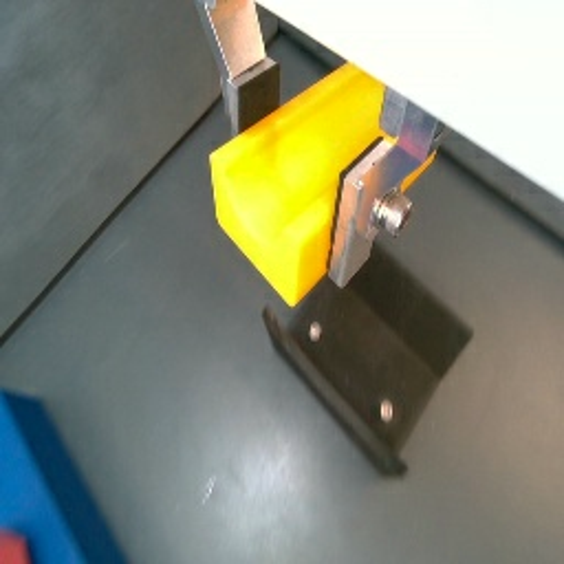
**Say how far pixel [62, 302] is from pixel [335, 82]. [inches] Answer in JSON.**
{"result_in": 12.8}

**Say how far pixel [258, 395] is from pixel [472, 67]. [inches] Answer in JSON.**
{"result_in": 10.5}

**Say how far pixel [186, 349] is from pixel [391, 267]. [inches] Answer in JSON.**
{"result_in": 7.6}

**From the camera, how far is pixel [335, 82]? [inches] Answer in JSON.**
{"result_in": 6.5}

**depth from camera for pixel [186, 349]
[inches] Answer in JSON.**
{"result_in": 12.8}

